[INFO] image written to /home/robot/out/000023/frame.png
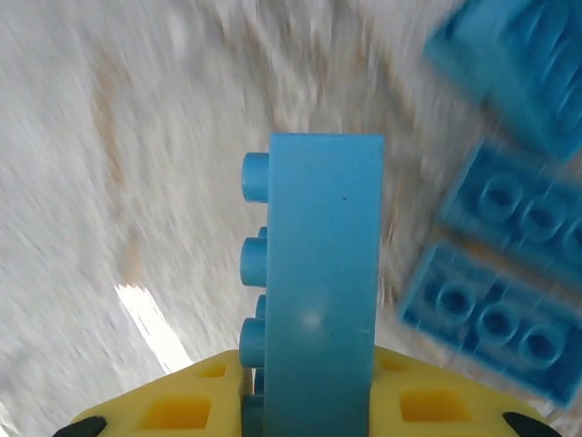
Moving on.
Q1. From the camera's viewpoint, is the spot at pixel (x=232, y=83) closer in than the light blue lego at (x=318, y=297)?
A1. nope

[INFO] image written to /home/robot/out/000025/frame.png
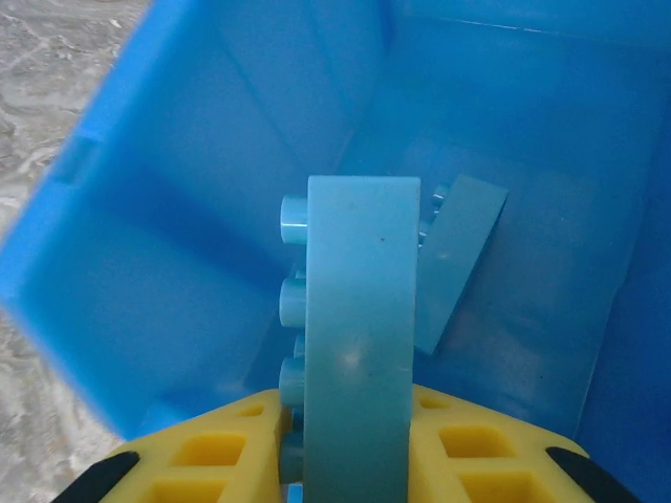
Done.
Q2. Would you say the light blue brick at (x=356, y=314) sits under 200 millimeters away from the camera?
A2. yep

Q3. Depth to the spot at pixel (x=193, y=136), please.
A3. ~107 millimeters

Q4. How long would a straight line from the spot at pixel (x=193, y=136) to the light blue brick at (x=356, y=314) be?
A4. ~68 millimeters

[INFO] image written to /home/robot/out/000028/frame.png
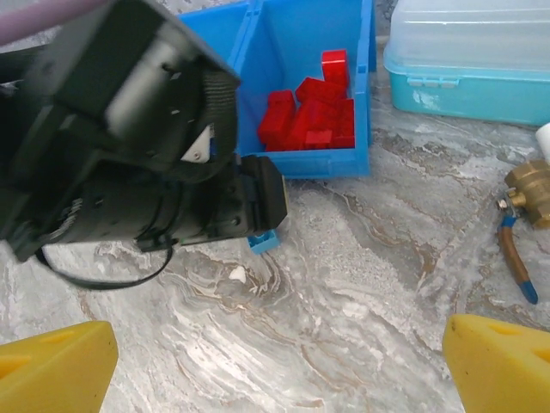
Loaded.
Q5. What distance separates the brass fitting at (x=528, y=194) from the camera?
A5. ~303 millimeters

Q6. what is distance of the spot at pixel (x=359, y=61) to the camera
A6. ~330 millimeters

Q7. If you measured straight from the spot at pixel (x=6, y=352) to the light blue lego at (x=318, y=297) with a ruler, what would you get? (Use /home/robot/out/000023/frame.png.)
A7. ~193 millimeters

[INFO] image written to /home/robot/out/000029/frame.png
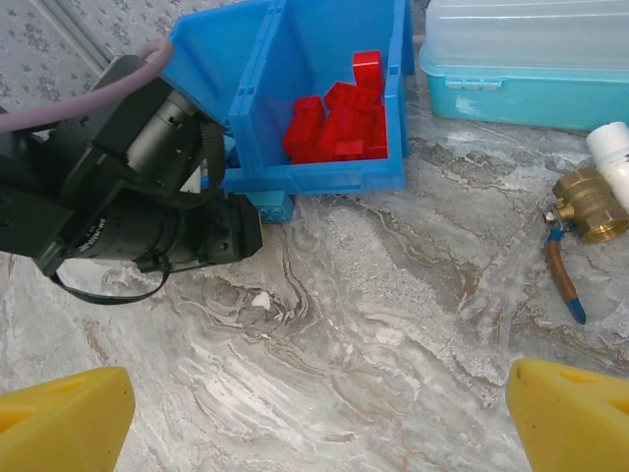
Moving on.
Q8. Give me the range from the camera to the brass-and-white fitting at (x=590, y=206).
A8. ~308 millimeters

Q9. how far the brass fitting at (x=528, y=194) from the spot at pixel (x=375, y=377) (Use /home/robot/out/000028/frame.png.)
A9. ~216 millimeters

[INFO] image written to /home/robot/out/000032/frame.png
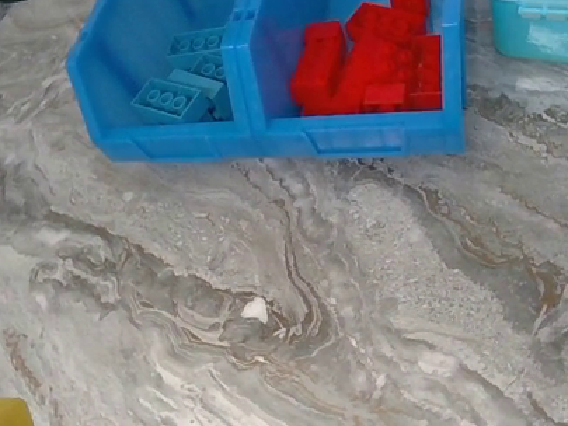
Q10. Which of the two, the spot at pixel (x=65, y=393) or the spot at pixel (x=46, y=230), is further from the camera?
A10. the spot at pixel (x=46, y=230)

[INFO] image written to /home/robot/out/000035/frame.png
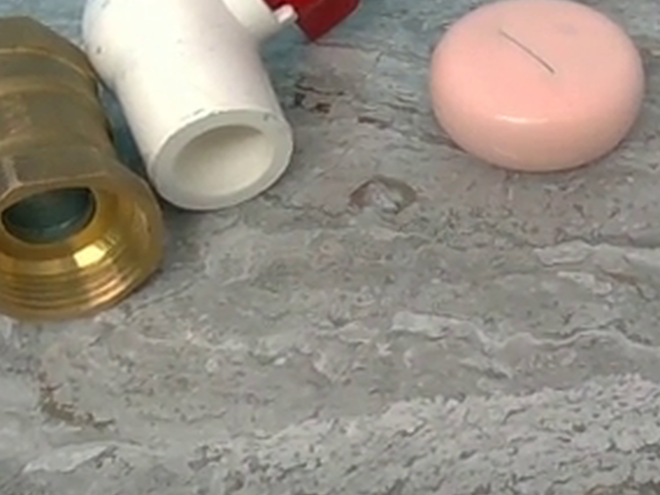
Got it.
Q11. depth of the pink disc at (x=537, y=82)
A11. ~199 millimeters

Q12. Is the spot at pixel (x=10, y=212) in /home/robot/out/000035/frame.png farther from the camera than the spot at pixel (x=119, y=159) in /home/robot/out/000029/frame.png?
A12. nope

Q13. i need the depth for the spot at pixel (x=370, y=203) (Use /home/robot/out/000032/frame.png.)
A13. ~416 millimeters

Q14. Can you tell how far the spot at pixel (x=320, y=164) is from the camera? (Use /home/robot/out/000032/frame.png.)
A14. ~450 millimeters

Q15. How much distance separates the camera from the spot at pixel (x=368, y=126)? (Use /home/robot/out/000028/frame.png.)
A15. ~363 millimeters

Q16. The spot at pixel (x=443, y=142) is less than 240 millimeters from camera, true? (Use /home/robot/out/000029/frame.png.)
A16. nope

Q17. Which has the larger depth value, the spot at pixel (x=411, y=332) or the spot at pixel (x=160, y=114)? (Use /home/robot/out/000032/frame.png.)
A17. the spot at pixel (x=160, y=114)

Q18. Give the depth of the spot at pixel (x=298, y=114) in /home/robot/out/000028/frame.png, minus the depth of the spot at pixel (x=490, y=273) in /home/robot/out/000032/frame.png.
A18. 68 millimeters

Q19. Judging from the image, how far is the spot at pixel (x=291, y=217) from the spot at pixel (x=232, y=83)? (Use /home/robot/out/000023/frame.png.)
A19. ~136 millimeters

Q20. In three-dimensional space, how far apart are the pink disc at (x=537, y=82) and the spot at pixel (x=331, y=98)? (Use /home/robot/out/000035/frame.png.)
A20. ~55 millimeters

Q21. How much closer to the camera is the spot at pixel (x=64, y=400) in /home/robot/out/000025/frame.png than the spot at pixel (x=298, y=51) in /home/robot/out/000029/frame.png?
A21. 288 millimeters

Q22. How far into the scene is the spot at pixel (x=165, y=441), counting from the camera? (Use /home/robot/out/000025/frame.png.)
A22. ~67 millimeters

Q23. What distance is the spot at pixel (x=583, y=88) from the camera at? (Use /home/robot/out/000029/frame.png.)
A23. ~333 millimeters

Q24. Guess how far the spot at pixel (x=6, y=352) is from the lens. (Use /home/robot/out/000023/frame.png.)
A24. ~197 millimeters

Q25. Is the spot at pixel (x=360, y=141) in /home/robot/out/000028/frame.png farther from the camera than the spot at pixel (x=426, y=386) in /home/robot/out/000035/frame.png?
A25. yep

